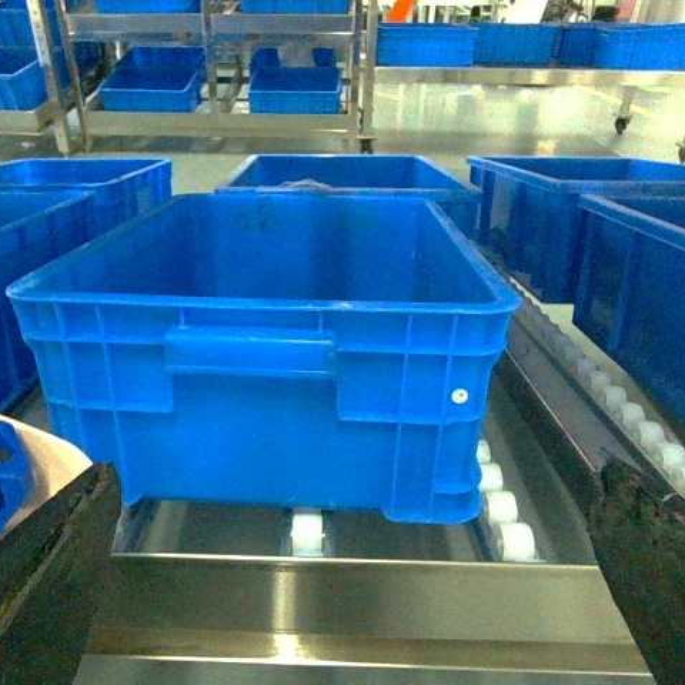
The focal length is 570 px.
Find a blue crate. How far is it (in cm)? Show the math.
Position in the image: (256, 348)
Edge pixels: (24, 334), (493, 365)
Size in pixels = √((493 − 24)² + (365 − 334)²) = 470 px
True size ≈ 29.0 cm
Distance = focal length × true size ÷ size in pixels = 570 × 29.0 ÷ 470 = 35.2 cm
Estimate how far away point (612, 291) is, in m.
0.669
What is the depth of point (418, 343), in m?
0.337
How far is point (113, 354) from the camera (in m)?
0.356
